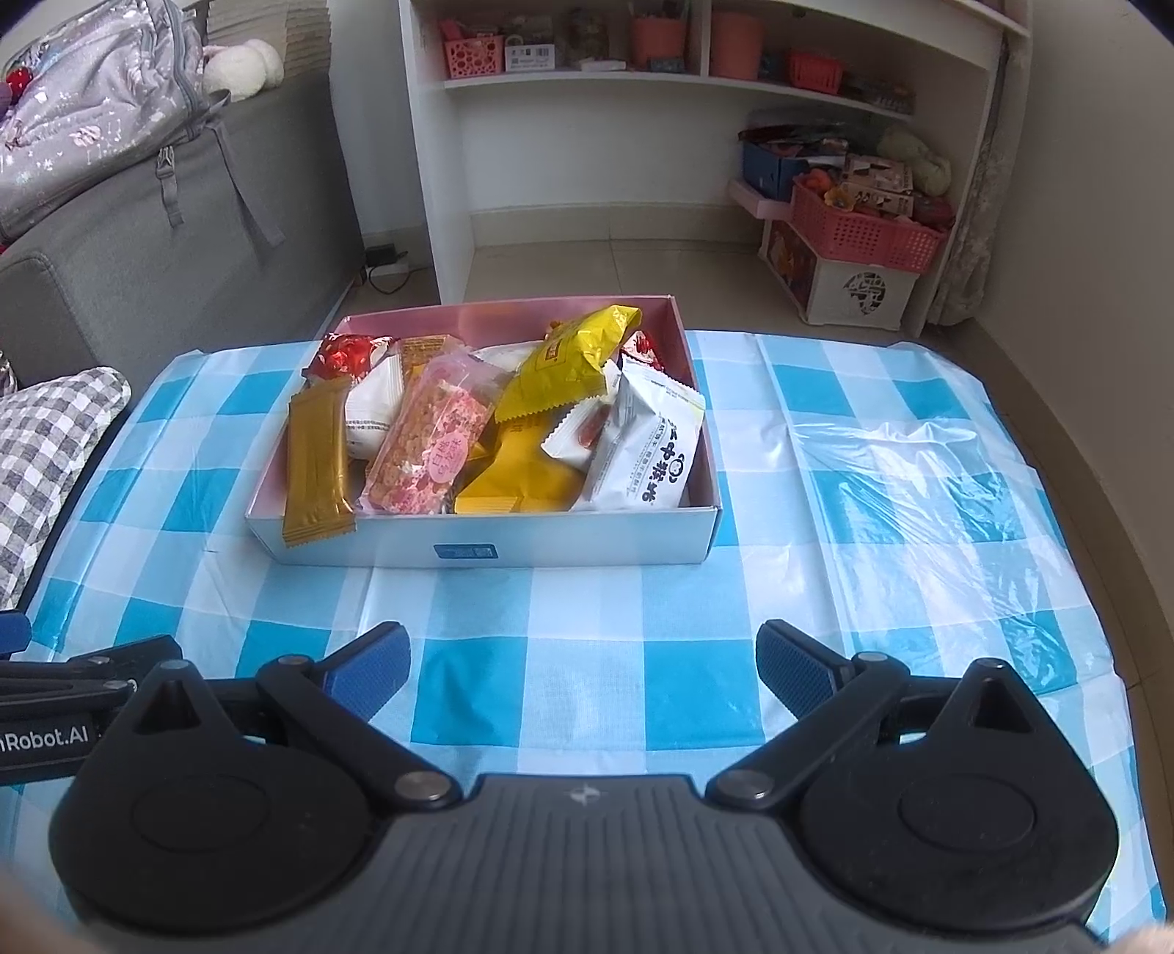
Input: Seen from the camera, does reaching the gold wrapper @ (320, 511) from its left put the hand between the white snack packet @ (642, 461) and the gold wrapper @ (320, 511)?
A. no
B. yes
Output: A. no
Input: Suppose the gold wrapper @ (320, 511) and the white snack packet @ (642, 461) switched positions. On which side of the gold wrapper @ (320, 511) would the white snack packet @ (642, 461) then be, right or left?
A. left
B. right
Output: A. left
